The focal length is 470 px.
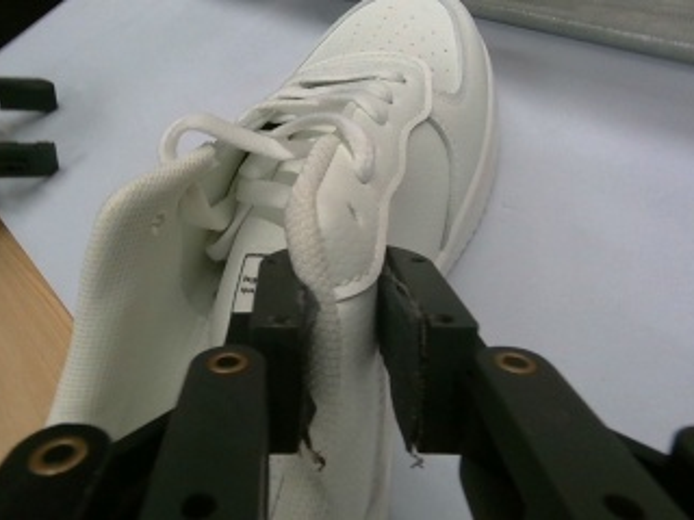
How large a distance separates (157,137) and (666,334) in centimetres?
28.2

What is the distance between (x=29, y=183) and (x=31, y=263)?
0.061 meters

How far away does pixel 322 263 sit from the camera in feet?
0.296

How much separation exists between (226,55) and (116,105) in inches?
3.55

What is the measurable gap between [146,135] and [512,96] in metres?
0.222

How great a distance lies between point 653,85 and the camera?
21.8cm

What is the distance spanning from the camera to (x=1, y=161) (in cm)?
27.7

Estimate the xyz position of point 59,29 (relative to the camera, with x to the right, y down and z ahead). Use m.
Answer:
(-0.280, -0.226, 0.431)

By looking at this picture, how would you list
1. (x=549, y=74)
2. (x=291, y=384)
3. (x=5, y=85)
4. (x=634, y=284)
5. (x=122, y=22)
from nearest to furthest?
(x=291, y=384) < (x=634, y=284) < (x=549, y=74) < (x=5, y=85) < (x=122, y=22)

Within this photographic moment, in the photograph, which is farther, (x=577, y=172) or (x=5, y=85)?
(x=5, y=85)

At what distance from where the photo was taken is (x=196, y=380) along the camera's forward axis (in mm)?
63

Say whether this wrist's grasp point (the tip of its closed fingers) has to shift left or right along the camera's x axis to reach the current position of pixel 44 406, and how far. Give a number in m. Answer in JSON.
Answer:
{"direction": "left", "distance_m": 0.154}

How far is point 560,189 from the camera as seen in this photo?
202 millimetres

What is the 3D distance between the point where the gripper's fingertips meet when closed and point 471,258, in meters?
0.098

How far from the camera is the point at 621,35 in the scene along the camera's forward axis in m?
0.232

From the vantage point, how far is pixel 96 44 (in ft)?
1.286

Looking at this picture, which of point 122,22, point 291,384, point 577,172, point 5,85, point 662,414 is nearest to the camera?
point 291,384

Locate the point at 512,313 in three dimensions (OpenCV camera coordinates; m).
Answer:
(0.060, 0.020, 0.180)

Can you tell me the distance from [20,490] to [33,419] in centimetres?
22.5

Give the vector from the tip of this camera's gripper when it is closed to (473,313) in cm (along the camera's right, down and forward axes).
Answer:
(5.0, 1.4, 7.1)

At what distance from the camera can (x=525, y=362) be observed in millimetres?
73

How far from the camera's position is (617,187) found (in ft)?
0.644

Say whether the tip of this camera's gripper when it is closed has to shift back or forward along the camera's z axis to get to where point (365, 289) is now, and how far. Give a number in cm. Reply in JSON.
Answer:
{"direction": "back", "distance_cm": 1.9}

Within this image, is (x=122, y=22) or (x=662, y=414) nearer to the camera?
(x=662, y=414)

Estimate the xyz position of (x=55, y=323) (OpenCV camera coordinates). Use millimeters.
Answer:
(-168, 37, 256)

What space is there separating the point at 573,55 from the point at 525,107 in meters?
0.039
